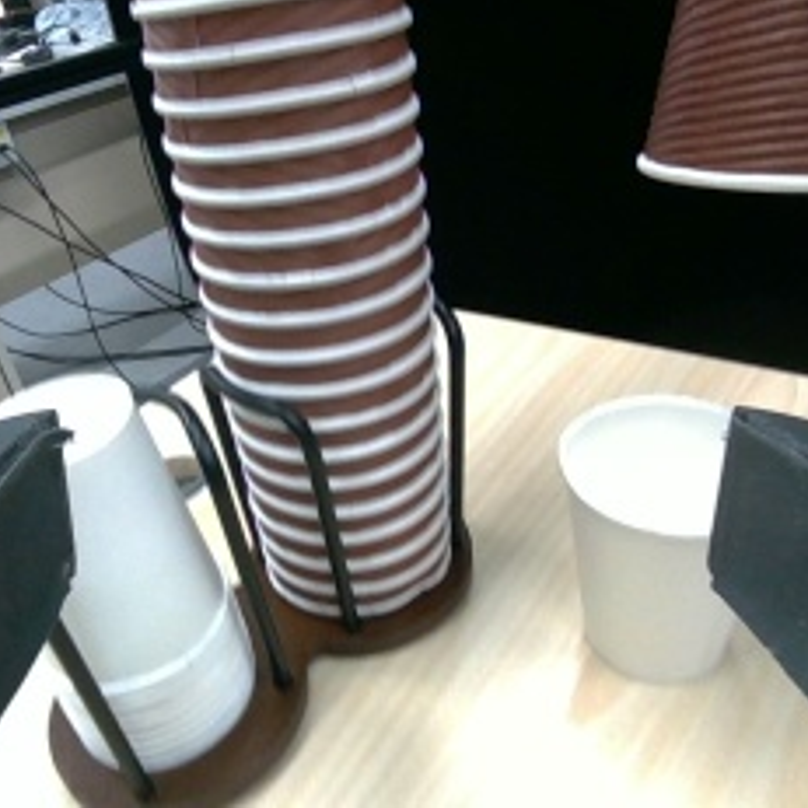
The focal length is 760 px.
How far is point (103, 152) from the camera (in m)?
1.67
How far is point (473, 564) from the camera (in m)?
0.36
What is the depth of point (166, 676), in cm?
26.0
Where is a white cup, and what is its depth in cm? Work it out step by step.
Pixel: (645, 445)
Edges: (644, 396), (649, 680)
Apparent size = sqrt((649 - 644)**2 + (680 - 396)**2) = 284 px
Actual size ~ 10.9 cm
Depth = focal length * actual size / apparent size = 760 * 10.9 / 284 = 29.2 cm
